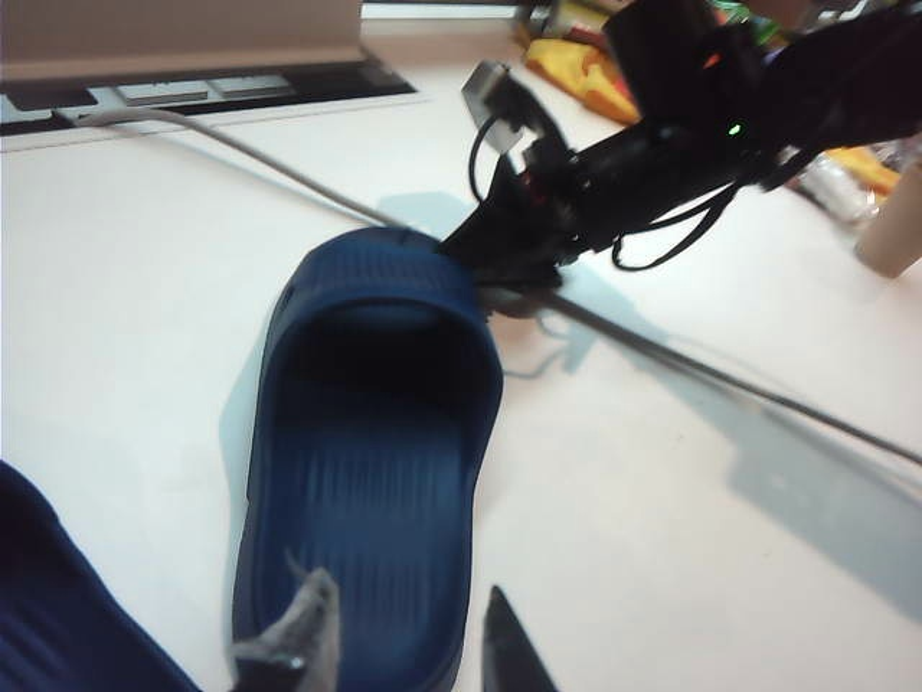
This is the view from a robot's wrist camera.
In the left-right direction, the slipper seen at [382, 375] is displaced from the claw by 3.8 cm left.
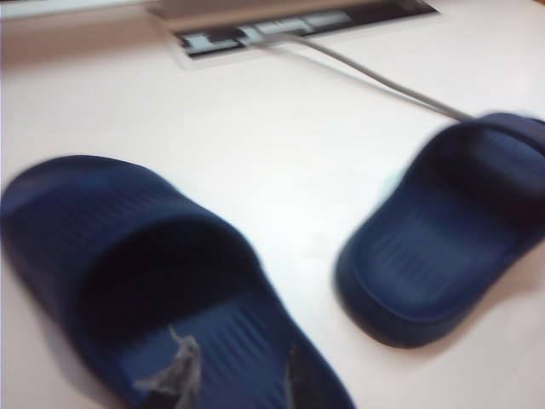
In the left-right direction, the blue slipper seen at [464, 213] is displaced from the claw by 14.5 cm right.
